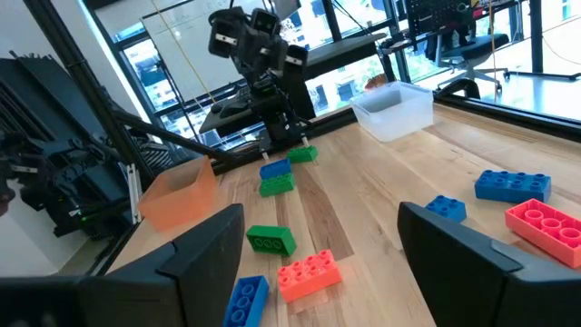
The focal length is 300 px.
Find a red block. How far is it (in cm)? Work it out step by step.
Pixel: (549, 228)
Endpoints: (538, 246), (560, 211)
Size in pixels = √((560 - 538)² + (246 - 211)²) = 41 px
Actual size ≈ 3.8 cm
Depth = focal length × actual size / size in pixels = 300 × 3.8 / 41 = 27.8 cm
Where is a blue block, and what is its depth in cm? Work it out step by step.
Pixel: (505, 186)
Endpoints: (511, 201), (514, 173)
Size in pixels = √((514 - 511)² + (201 - 173)²) = 28 px
Actual size ≈ 3.3 cm
Depth = focal length × actual size / size in pixels = 300 × 3.3 / 28 = 35.4 cm
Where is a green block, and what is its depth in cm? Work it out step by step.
Pixel: (270, 239)
Endpoints: (269, 252), (273, 226)
Size in pixels = √((273 - 269)² + (252 - 226)²) = 26 px
Actual size ≈ 3.6 cm
Depth = focal length × actual size / size in pixels = 300 × 3.6 / 26 = 41.5 cm
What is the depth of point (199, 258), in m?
0.070
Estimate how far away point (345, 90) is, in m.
3.177
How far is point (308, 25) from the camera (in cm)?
322.9
